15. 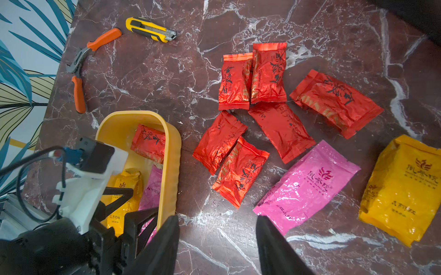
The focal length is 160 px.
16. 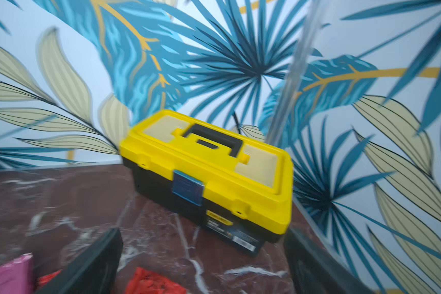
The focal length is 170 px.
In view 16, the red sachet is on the left.
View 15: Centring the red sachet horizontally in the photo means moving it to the left.
